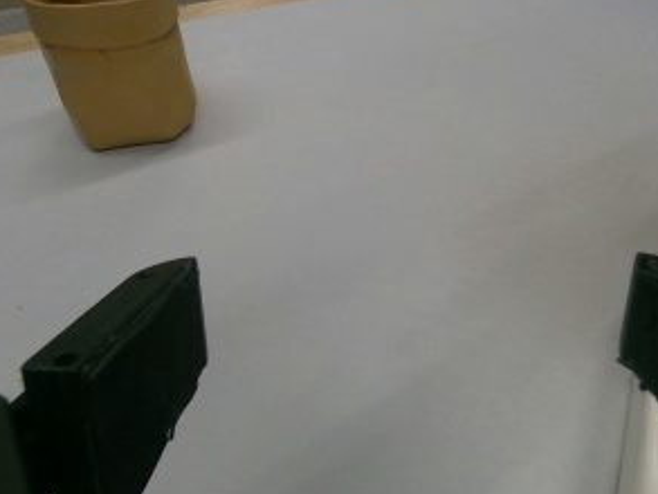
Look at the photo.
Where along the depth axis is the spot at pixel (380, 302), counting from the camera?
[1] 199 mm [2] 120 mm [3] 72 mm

1

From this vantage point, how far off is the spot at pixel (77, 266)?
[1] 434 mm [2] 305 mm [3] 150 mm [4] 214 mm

4

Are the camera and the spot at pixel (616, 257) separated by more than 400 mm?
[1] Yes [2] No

2

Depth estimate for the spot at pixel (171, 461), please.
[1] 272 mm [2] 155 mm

2

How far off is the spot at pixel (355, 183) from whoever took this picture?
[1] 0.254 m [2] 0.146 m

1

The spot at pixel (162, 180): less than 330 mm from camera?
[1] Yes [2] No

1

